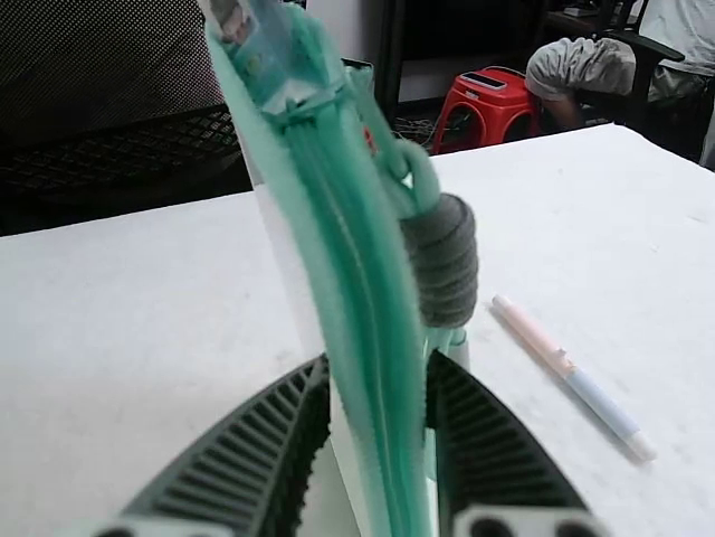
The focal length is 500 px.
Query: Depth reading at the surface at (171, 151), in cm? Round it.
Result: 69
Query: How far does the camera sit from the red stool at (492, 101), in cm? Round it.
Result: 192
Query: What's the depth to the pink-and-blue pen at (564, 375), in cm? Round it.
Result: 33
